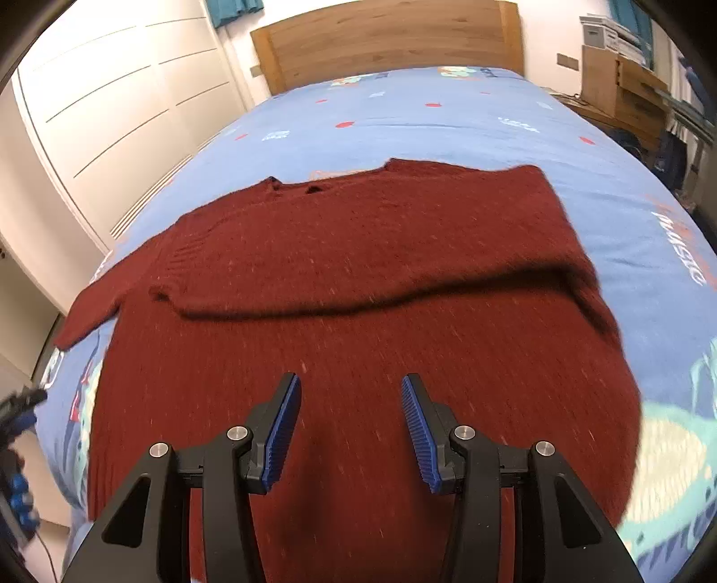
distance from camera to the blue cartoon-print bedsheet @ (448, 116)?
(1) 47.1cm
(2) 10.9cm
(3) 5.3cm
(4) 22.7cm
(1)
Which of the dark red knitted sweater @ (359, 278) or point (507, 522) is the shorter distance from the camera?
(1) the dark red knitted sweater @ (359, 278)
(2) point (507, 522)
(2)
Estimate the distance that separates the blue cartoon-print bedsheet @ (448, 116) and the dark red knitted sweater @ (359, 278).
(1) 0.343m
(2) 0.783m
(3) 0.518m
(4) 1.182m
(3)
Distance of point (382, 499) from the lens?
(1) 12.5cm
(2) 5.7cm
(1)
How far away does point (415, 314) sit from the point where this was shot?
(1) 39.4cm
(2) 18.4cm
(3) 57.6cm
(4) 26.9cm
(2)
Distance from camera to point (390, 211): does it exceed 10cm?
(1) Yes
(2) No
(1)
